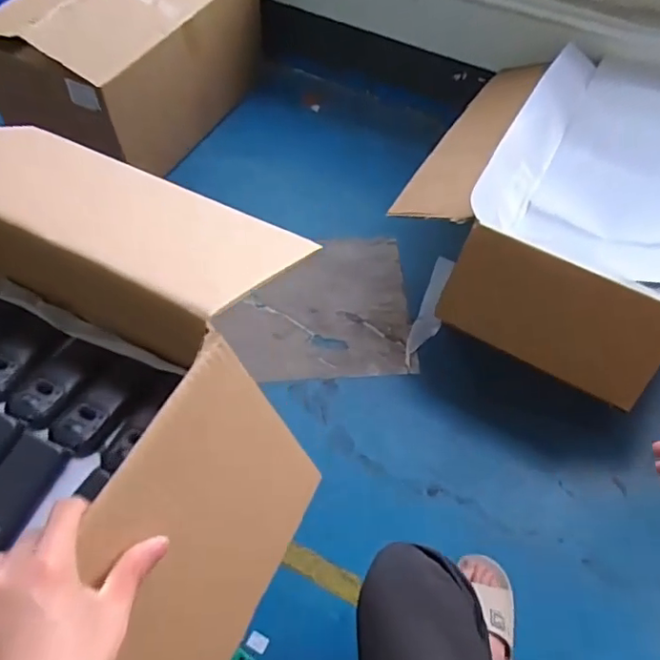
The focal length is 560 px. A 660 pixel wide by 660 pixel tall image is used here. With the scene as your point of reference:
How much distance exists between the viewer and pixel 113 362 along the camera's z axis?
487mm

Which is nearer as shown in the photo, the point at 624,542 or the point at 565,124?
the point at 624,542

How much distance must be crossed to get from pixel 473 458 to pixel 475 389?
0.473 ft

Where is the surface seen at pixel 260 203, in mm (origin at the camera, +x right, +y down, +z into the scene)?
(-194, -357, 1590)

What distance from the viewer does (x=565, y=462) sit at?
113.9 cm

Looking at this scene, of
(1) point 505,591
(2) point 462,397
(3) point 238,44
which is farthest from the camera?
(3) point 238,44

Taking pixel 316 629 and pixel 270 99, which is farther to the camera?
pixel 270 99

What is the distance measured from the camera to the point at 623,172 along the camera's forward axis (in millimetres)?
1160

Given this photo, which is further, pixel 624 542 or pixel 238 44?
pixel 238 44

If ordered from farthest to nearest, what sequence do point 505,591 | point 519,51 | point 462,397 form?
point 519,51, point 462,397, point 505,591

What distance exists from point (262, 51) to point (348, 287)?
80.7cm

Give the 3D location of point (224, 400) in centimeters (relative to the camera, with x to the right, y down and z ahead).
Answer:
(-7.8, 5.2, 41.5)

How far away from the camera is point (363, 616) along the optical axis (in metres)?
0.560

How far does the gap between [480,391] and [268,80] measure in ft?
3.738

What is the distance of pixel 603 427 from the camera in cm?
112.7

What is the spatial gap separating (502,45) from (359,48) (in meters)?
0.410

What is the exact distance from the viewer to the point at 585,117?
1.220 meters

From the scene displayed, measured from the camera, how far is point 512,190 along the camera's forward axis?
1.109 meters

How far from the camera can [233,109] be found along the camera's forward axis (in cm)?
163.4

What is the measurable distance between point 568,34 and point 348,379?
94.2 centimetres

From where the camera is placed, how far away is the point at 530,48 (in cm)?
135.8

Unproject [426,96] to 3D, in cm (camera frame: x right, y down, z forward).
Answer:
(27.9, -66.8, 160.3)

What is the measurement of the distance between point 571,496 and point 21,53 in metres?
1.466
